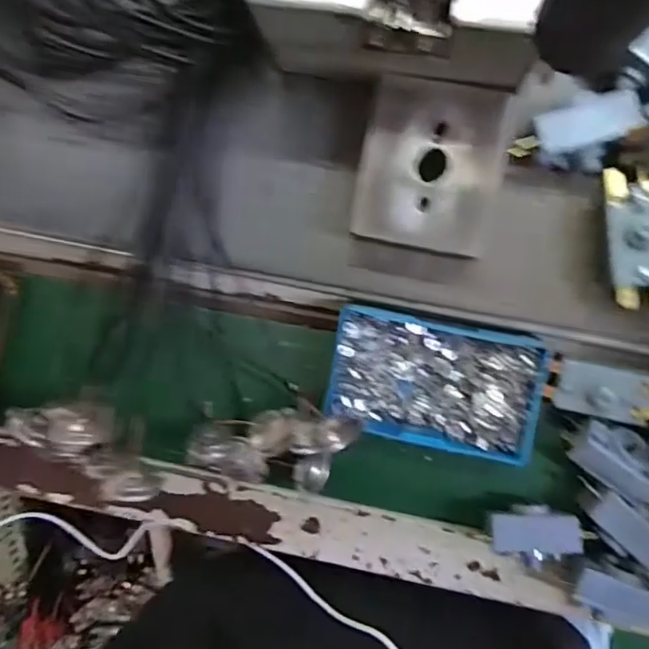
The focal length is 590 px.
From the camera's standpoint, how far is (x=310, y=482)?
35.5 cm

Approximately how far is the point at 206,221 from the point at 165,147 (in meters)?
0.043

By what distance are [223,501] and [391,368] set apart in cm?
13.3

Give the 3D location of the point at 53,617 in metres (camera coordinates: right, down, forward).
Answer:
(-0.383, 0.414, 0.836)

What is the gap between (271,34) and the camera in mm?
269

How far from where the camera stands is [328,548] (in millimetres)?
360

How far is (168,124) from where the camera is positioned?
309mm

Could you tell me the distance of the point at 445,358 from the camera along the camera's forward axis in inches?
13.38

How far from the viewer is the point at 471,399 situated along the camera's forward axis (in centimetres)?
33.6

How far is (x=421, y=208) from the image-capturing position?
29.2 centimetres

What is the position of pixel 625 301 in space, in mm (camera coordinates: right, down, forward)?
(147, -11, 288)

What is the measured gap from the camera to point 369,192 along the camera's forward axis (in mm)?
293

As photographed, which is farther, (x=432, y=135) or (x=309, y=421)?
(x=309, y=421)

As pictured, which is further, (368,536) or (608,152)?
(368,536)

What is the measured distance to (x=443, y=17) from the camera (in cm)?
23.5

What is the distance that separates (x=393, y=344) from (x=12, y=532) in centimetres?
90.3

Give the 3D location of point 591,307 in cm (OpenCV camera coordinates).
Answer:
(14.1, -0.9, 31.1)

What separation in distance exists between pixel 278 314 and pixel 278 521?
0.127m

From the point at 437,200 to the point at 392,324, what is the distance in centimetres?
8.0

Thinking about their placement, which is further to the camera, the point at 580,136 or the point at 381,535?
the point at 381,535

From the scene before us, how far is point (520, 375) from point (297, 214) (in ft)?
0.501
